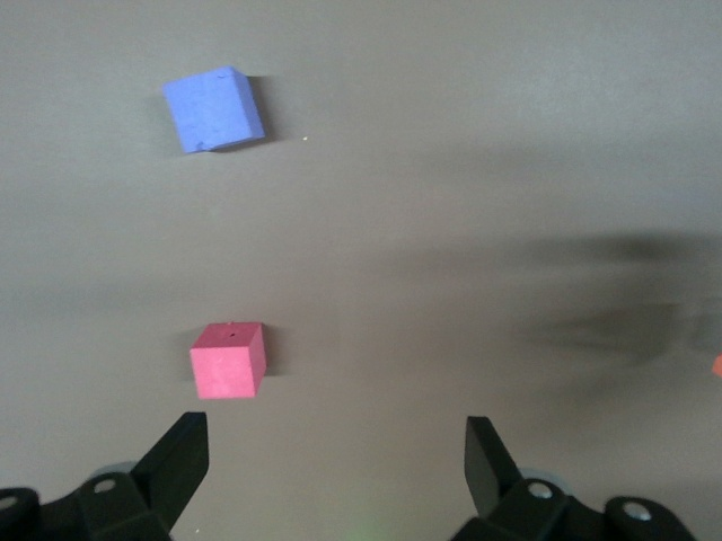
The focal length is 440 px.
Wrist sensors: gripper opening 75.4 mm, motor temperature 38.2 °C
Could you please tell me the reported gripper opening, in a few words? 75.4 mm
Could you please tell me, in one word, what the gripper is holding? Nothing
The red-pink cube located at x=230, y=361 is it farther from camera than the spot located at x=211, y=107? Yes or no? Yes.
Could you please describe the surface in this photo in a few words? A plain, smooth grey surface
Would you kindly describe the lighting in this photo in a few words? Dim and soft, with blurry shadows
